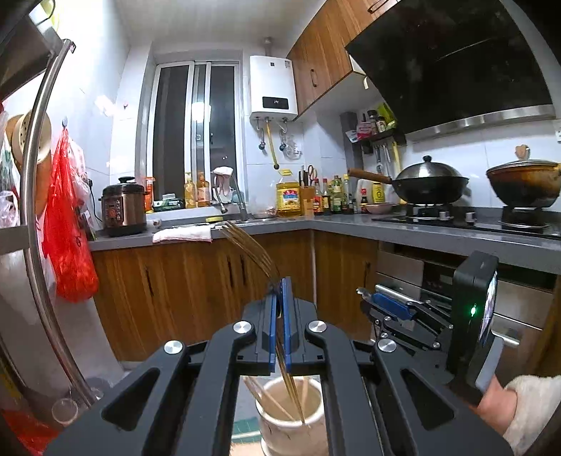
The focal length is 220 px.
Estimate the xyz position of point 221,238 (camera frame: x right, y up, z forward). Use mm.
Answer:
(-272, -45, 988)

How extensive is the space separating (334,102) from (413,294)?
124.5 cm

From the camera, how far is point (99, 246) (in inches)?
30.57

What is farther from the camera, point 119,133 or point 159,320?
point 119,133

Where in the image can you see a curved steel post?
[29,196]

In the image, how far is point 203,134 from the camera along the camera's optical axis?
1584 millimetres

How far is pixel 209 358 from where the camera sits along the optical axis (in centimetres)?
6.2

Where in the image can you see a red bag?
[65, 228]

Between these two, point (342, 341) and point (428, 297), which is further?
point (428, 297)

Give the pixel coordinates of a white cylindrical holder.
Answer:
(291, 426)

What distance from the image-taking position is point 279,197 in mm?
1489

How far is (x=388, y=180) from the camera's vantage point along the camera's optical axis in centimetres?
74.0

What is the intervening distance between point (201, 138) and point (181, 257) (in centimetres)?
108.6

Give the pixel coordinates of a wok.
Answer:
(428, 184)

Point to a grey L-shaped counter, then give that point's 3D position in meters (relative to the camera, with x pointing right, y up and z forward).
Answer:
[351,225], at (0.254, 0.010, 0.764)

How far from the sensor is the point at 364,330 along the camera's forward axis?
749 millimetres

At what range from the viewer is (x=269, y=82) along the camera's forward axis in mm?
1391

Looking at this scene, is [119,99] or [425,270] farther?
[119,99]

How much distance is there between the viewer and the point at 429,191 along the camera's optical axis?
0.67 meters

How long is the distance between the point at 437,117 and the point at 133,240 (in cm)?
152.6

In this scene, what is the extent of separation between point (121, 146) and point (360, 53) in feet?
5.07

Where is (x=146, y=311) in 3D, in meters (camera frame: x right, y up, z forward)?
(-0.662, -0.411, 0.886)
